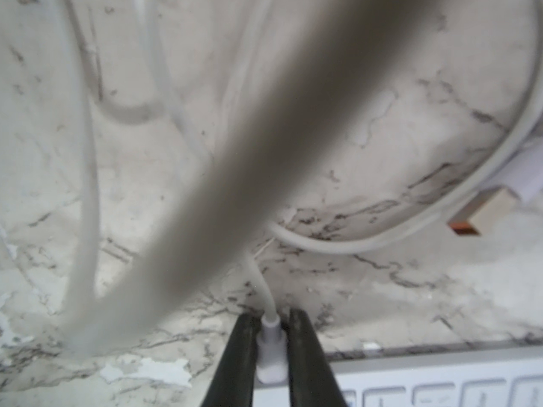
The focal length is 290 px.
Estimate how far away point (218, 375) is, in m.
0.069
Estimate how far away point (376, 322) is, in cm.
9.7
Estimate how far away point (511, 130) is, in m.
0.078
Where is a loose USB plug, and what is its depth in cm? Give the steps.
Position in the image: (470, 216)
Endpoints: (503, 167), (532, 198)
Size in pixels = √((532 - 503)² + (198 - 167)²) = 42 px
Actual size ≈ 1.2 cm
Depth = focal length × actual size / size in pixels = 290 × 1.2 / 42 = 8.3 cm
